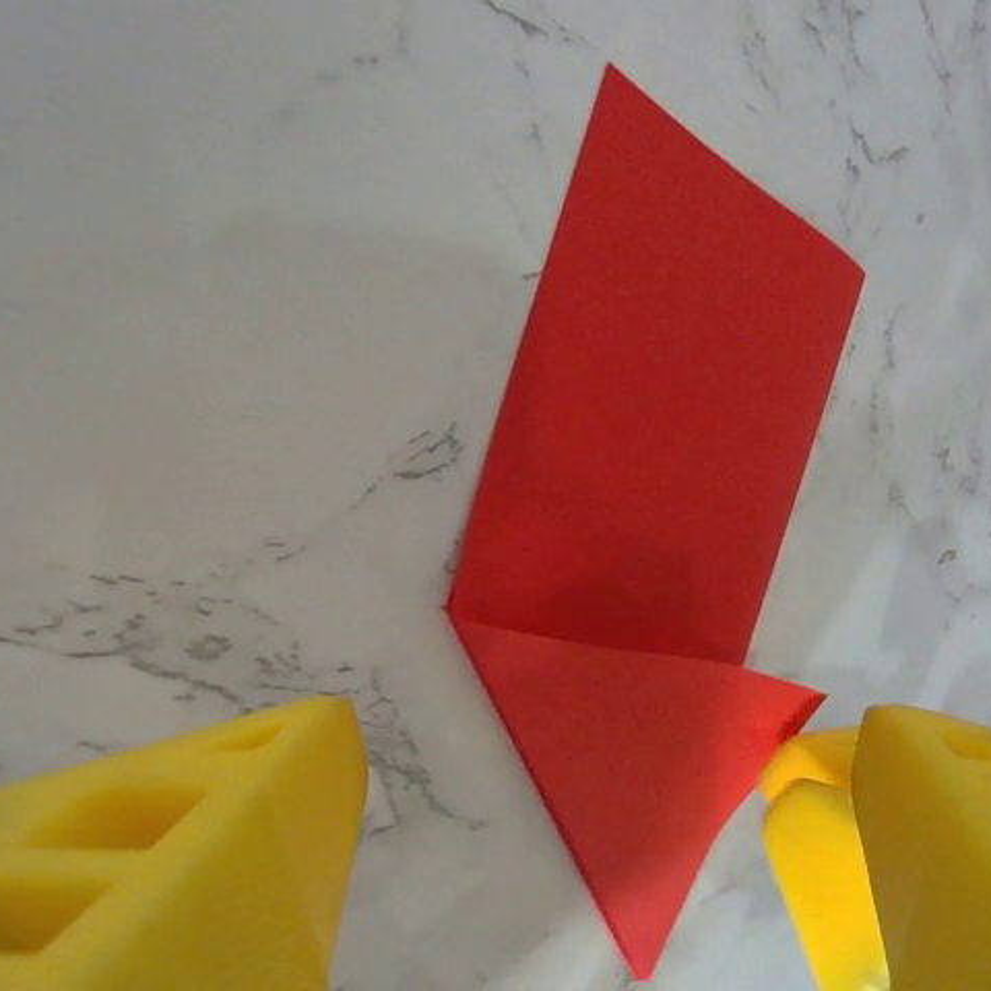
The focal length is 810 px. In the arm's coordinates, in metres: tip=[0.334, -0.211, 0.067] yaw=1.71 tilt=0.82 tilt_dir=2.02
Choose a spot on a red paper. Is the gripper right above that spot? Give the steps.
Red paper: at (684, 335)
Where the gripper would land: (370, 600)
Error right in the picture ≈ 0.075 m
Error up in the picture ≈ 0.038 m
Picture right, in the arm's axes = (cos(yaw), sin(yaw)) = (cos(1.71), sin(1.71)) = (-0.139, 0.990)
Picture up, in the arm's axes = (-sin(yaw), cos(yaw)) = (-0.990, -0.139)
Move = error right * picture right + error up * picture up = 0.075 * (-0.139, 0.990) + 0.038 * (-0.990, -0.139) = (-0.048, 0.069) m
Target = tip + move = (0.334, -0.211) + (-0.048, 0.069) = (0.286, -0.142) m
Distance to move = sqrt((-0.048)^2 + 0.069^2) = 0.084 m
Lined up (within 0.02 m)? 0.084 >= 0.02, so no
